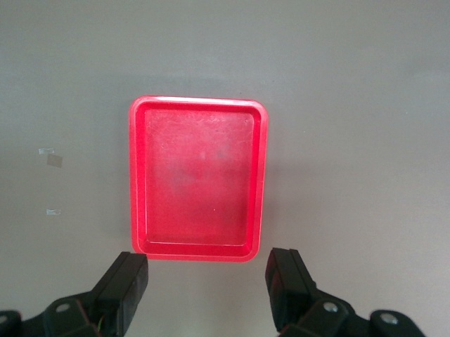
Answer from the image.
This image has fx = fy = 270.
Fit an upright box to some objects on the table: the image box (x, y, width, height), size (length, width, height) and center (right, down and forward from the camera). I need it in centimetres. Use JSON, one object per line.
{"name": "red plastic tray", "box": [129, 96, 139, 166], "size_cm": [32.9, 26.1, 2.9], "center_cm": [-5.6, 2.8, 55.4]}

